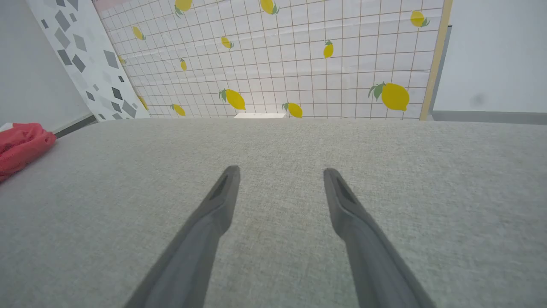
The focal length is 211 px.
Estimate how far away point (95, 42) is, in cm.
96.2
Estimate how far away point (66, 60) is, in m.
1.11
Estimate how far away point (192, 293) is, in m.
0.06
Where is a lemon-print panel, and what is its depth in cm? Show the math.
Location: (299, 64)
Edges: (271, 14), (271, 112)
Apparent size = 112 - 14 = 98 px
True size ≈ 33.2 cm
Distance from the camera = focal length × true size / apparent size = 211 × 33.2 / 98 = 71.5 cm
